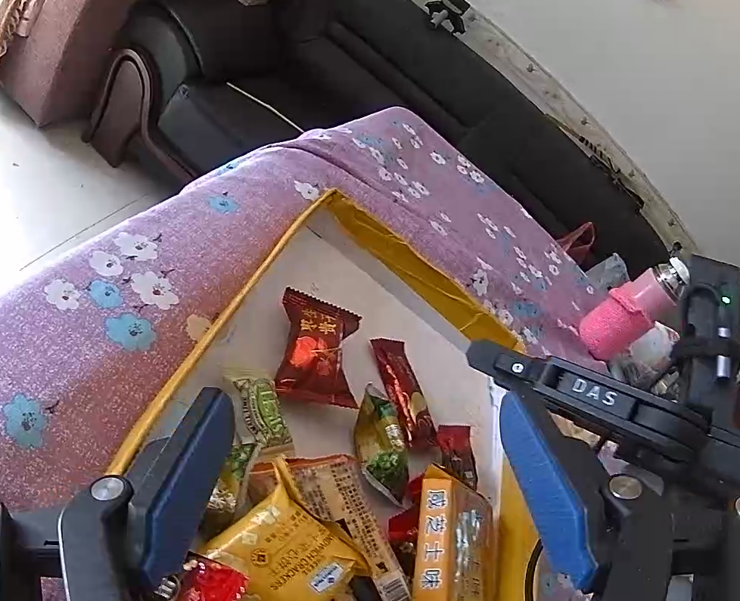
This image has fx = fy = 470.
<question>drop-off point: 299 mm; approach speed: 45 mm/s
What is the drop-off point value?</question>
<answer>The drop-off point is 299 mm.</answer>
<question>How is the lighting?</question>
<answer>Bright daylight</answer>
<question>How far is the yellow cracker bag at pixel (276, 577) from where the picture was taken? Give it in centimeters. Reply in plain English.</question>
<answer>Around 15.4 cm.</answer>
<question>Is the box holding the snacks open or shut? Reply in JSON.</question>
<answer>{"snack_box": "open"}</answer>
<question>Which is nearer to us in this shot, the dark red sweet packet at pixel (318, 351) or the pink knitted sleeve at pixel (620, 316)? Reply in plain English.</question>
<answer>It looks like the dark red sweet packet is nearer.</answer>
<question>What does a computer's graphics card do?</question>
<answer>It processes and renders the images shown on the screen.</answer>
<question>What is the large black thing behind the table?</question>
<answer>It is a black sofa.</answer>
